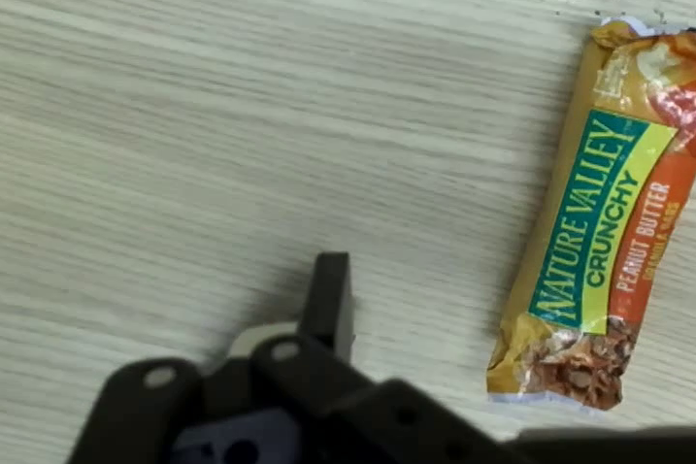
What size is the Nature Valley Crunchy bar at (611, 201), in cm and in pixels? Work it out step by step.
Physical span: about 12.1 cm
Edges: (538, 397), (677, 27)
Span in the image = sqrt((677 - 538)^2 + (397 - 27)^2) = 395 px
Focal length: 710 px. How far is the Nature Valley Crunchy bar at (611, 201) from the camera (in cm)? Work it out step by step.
Depth = focal length * physical span / span in the image = 710 * 12.1 / 395 = 21.7 cm
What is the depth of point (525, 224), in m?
0.237
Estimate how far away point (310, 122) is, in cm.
22.9
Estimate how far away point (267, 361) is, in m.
0.110
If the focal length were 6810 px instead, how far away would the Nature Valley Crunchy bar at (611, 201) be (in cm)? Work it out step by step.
Depth = focal length * physical span / span in the image = 6810 * 12.1 / 395 = 208.6 cm
